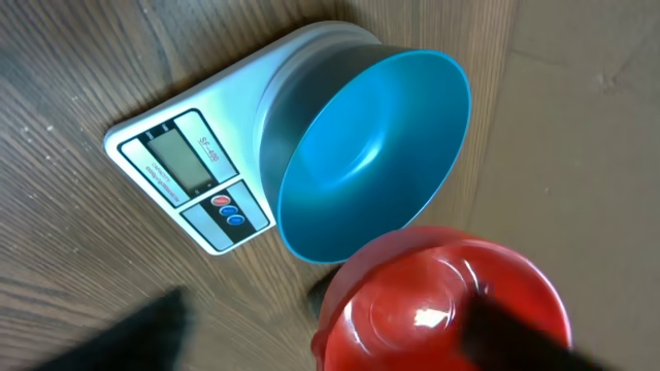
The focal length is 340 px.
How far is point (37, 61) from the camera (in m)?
0.173
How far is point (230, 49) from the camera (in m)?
0.226
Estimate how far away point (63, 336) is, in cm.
28.0
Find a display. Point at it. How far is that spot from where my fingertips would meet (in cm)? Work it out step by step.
Where the fingertips would meet: at (328, 304), depth ≈ 9.5 cm
Display: at (172, 150), depth ≈ 22.3 cm
Forward = object depth - fingertip depth = 22.3 - 9.5 = 12.8 cm
Right of the fingertips ≈ -10.5 cm
Down from the fingertips ≈ -5.7 cm
Straight-line distance = sqrt(forward^2 + right^2 + down^2) = sqrt(12.8^2 + (-10.5)^2 + (-5.7)^2) = 17.5 cm
